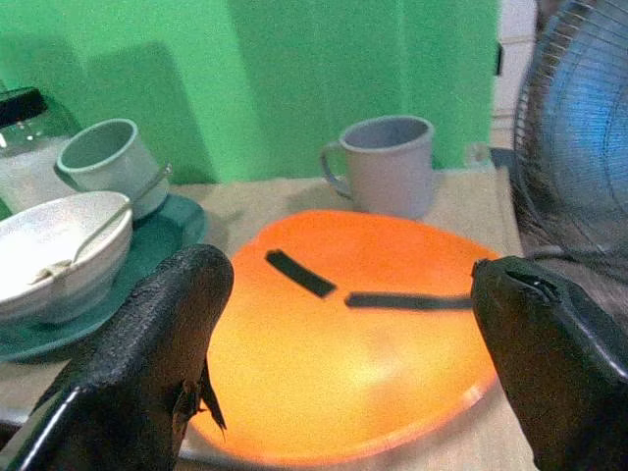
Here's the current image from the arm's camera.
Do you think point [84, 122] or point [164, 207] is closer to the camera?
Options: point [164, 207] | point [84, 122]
point [164, 207]
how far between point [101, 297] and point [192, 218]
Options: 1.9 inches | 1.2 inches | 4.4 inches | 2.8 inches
4.4 inches
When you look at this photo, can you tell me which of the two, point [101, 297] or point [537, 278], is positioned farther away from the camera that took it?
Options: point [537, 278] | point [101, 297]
point [101, 297]
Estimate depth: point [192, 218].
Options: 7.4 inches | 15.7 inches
15.7 inches
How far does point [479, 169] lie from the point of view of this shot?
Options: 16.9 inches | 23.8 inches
16.9 inches
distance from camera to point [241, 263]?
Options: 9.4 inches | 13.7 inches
13.7 inches
